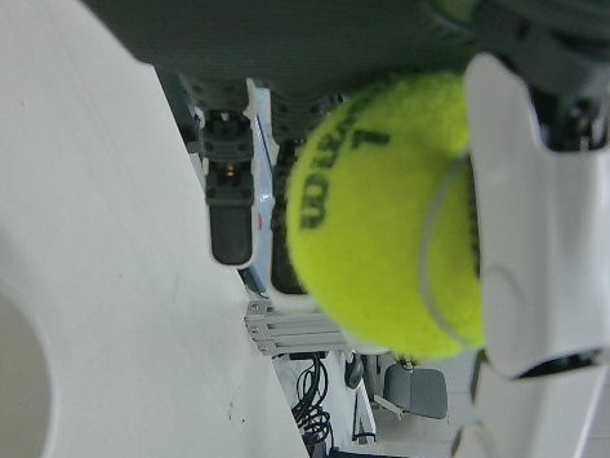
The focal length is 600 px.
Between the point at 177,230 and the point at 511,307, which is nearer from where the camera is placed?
the point at 511,307

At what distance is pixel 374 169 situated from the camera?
0.331ft

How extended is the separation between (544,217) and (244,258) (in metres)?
0.141

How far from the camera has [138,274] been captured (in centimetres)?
47.7

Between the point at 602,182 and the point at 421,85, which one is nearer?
the point at 602,182

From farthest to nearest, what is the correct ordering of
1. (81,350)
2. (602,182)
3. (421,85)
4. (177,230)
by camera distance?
(177,230) → (81,350) → (421,85) → (602,182)

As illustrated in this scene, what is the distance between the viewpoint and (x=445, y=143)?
0.100m

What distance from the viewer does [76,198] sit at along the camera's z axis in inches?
16.18

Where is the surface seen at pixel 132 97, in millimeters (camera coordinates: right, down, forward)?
(-144, -110, 500)

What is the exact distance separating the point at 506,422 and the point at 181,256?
490mm

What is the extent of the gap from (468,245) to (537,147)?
1.19 inches

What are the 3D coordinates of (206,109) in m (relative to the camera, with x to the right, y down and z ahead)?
(-0.028, -0.034, 0.170)

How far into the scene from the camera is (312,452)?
955 millimetres

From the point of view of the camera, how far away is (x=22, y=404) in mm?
248

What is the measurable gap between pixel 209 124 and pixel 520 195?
0.118 meters

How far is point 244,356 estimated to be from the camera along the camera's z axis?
678 millimetres

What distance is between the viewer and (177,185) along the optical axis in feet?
1.843

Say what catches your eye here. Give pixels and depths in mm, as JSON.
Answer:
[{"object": "ball", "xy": [384, 218], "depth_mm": 101}]
